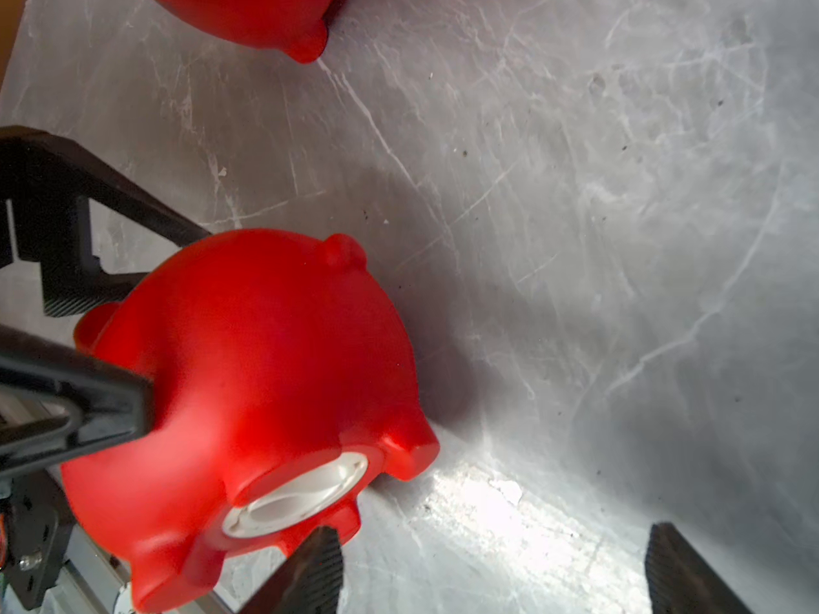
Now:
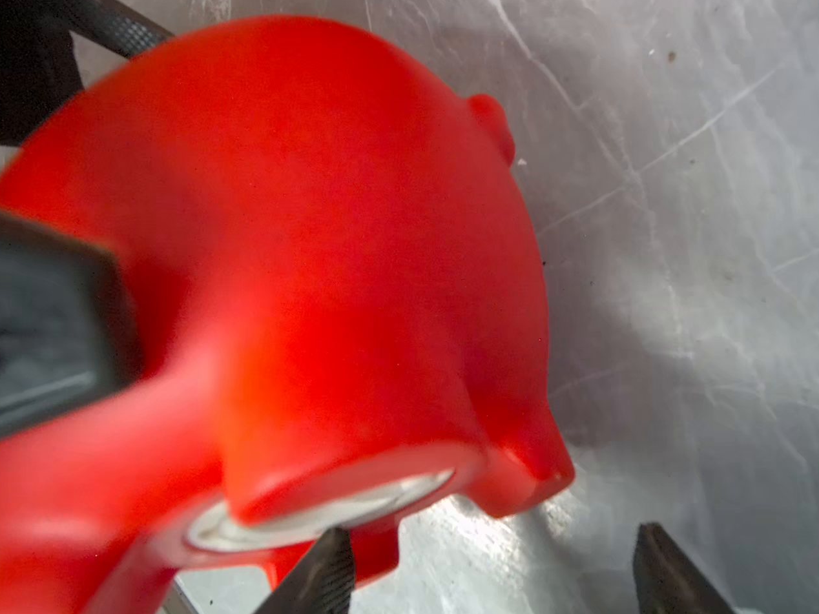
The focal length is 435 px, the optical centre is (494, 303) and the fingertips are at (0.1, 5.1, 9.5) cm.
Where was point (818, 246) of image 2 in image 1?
[537, 267]
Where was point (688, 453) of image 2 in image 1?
[478, 396]
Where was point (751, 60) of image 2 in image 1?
[505, 156]
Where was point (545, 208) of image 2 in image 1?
[400, 250]
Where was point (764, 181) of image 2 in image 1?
[512, 230]
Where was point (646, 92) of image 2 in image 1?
[453, 175]
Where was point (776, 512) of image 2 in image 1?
[520, 424]
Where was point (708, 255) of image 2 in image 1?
[485, 276]
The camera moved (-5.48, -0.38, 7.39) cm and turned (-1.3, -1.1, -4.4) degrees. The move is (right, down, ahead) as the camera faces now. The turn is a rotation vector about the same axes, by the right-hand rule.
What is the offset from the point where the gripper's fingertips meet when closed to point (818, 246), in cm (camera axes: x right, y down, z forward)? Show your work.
Same point in image 1: (537, 267)
Lens distortion: small
Without the rotation = (537, 267) rotated by (1.3, 1.1, 4.4) degrees = (549, 261)
Shift in x = 549 - 818 = -269 px
Pixels from centre = 549 - 494 = 55 px
Depth = (focal length × move right - pixels from centre × move ahead) / shift = (435 × (-5.48) - 55 × 7.39) / (-269) = (-2383.8 - 406.45) / (-269) = -2790.25 / (-269) = 10.4 cm
Right of the camera = (x - centre x) × depth / focal length = (818 - 494) × 10.4 / 435 = 7.7 cm
Down from the camera = (y - centre y) × depth / focal length = (246 - 303) × 10.4 / 435 = -1.4 cm
From the fingertips = (right, down, depth) - fingertips = (7.7, -1.4, 10.4) - (0.1, 5.1, 9.5) = (7.6, -6.5, 0.9) cm
Between the fingers? no
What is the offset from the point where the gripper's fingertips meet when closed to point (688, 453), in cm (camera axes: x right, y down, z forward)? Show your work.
Same point in image 1: (478, 396)
Lens distortion: small
Without the rotation = (478, 396) rotated by (1.3, 1.1, 4.4) degrees = (480, 385)
Shift in x = 480 - 688 = -208 px
Pixels from centre = 480 - 494 = -14 px
Depth = (focal length × move right - pixels from centre × move ahead) / shift = (435 × (-5.48) - (-14) × 7.39) / (-208) = (-2383.8 - (-103.46)) / (-208) = -2280.34 / (-208) = 11.0 cm
Right of the camera ≈ 4.9 cm
Down from the camera ≈ 3.5 cm
From the fingertips = (right, down, depth) - fingertips = (4.9, 3.5, 11.0) - (0.1, 5.1, 9.5) = (4.8, -1.6, 1.5) cm
Between the fingers? no
